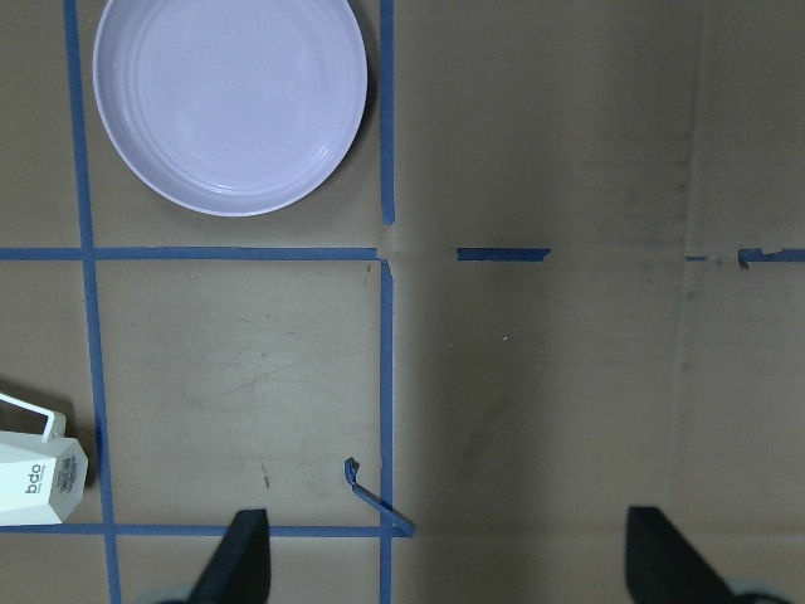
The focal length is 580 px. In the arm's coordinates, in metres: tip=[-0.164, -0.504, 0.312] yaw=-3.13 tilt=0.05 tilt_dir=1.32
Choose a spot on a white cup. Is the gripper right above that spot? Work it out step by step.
White cup: pixel (38, 485)
Where the gripper would land: (426, 316)
Offset right in the image ≈ -0.291 m
Offset up in the image ≈ -0.118 m
Image right, in the arm's axes = (cos(yaw), sin(yaw)) = (cos(-3.13), sin(-3.13)) = (-1.000, -0.012)
Image up, in the arm's axes = (-sin(yaw), cos(yaw)) = (0.012, -1.000)
Move = offset right · image right + offset up · image up = -0.291 · (-1.000, -0.012) + (-0.118) · (0.012, -1.000) = (0.290, 0.121) m
New position = tip + move = (-0.164, -0.504) + (0.290, 0.121) = (0.126, -0.383) m
Distance to move = √(0.290² + 0.121²) = 0.314 m
Lined up (within 0.02 m)? 0.314 ≥ 0.02, so no
